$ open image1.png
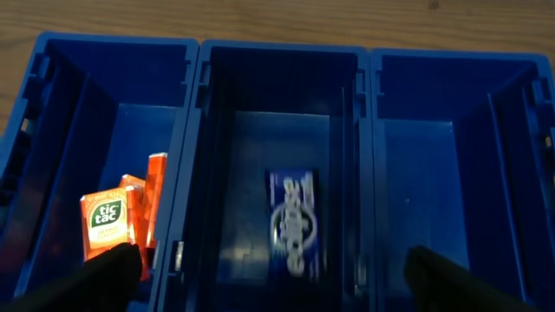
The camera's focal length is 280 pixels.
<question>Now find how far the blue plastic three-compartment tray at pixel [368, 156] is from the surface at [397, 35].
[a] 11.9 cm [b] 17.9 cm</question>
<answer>b</answer>
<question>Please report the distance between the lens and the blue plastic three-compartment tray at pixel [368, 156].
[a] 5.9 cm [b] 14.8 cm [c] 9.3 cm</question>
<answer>b</answer>
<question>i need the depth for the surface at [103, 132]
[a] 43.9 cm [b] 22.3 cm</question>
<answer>b</answer>
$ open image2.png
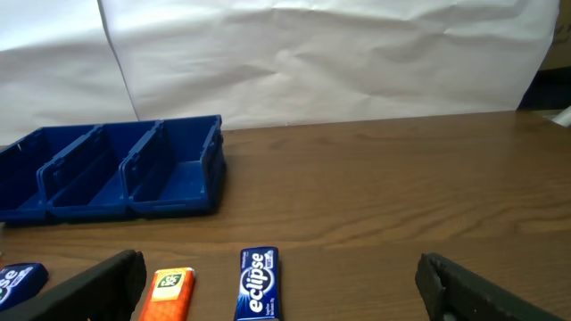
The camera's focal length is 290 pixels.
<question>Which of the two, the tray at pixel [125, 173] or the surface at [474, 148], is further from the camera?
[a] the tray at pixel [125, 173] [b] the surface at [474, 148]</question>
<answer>b</answer>
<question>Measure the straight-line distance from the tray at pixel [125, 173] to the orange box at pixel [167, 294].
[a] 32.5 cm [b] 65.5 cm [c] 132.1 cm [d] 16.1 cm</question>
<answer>d</answer>
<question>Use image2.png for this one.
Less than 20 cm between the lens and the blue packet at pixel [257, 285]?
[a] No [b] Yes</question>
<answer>a</answer>
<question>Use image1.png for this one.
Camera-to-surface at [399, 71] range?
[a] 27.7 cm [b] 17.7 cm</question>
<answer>b</answer>
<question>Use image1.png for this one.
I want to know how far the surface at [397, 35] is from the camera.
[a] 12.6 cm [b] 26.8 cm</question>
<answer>b</answer>
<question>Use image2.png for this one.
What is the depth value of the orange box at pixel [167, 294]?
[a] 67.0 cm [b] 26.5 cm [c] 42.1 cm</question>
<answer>b</answer>
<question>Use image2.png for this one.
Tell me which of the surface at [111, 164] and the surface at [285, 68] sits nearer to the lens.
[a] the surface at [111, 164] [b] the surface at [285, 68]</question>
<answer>a</answer>
